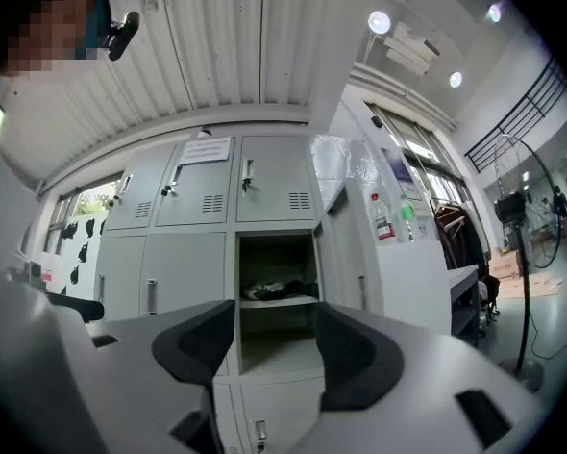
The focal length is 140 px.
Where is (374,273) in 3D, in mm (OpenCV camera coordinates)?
(127, 64, 179)

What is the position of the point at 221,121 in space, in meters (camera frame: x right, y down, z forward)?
(-0.629, -1.099, 1.242)

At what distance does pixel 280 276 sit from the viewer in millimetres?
758

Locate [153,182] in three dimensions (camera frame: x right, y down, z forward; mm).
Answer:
(-534, -190, 458)

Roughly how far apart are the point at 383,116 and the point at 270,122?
2.90 m

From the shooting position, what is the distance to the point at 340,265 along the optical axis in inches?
11.04

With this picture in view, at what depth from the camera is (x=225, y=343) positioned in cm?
6.6

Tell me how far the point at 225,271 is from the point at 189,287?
0.12m

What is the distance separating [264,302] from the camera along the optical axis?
0.40 meters

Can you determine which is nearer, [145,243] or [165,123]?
[145,243]

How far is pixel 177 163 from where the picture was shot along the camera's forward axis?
497mm

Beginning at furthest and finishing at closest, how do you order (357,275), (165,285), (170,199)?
(170,199), (165,285), (357,275)

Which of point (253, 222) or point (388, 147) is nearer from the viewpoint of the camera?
point (253, 222)

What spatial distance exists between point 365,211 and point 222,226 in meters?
0.39

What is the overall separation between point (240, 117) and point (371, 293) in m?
1.71

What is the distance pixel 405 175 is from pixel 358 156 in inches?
43.13

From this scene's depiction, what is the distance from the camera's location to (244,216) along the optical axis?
0.45 meters

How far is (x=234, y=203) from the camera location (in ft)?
1.51

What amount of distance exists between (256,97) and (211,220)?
156.7 cm

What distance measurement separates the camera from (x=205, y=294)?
34.9 centimetres

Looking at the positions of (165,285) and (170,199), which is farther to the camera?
(170,199)

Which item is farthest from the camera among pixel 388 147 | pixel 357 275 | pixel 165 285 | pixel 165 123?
pixel 388 147

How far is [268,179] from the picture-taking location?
0.51 meters
